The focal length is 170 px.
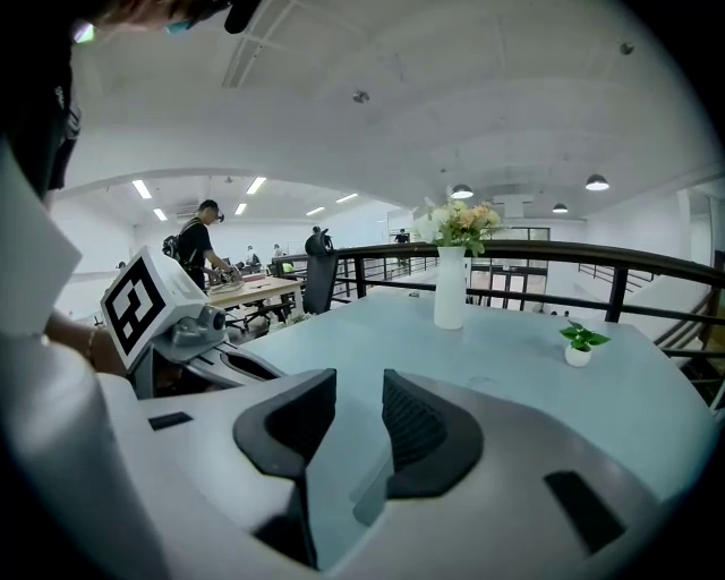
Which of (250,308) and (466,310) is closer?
(466,310)

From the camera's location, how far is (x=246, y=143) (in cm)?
156.3

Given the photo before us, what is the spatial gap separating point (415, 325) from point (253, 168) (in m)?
2.621

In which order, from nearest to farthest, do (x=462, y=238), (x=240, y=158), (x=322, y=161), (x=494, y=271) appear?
(x=462, y=238) → (x=240, y=158) → (x=322, y=161) → (x=494, y=271)

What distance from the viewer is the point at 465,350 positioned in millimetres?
356

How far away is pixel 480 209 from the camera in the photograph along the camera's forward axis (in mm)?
348

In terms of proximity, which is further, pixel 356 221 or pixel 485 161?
pixel 356 221

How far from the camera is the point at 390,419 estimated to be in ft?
0.269

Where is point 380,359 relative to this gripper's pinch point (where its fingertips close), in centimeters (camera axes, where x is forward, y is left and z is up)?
(26.1, -4.6, -11.2)

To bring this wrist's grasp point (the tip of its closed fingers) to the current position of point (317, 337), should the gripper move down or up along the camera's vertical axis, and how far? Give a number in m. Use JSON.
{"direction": "down", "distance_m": 0.097}

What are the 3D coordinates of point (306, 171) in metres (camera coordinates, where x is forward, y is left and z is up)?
(2.342, 0.886, 1.815)

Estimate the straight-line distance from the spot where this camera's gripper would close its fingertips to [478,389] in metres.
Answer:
0.280

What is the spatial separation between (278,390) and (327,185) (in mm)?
3286

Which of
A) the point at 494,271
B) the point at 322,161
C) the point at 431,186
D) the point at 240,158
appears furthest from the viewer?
the point at 494,271

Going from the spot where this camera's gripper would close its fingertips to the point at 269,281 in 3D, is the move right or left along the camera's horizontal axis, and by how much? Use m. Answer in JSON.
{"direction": "left", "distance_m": 1.025}

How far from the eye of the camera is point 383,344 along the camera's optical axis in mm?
425

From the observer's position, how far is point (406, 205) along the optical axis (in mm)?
4413

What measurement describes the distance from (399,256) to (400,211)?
16.668 ft

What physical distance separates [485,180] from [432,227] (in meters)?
5.653

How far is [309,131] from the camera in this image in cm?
203.8

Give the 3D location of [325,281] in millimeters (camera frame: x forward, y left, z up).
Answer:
(1058, 231, 31)

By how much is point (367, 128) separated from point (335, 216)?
10.817ft

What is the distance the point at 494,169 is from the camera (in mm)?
3365

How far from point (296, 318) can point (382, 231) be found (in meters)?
4.921

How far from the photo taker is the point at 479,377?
266 mm

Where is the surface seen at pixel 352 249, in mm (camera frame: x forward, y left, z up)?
(1154, 66, 251)

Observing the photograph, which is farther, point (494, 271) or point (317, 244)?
point (494, 271)
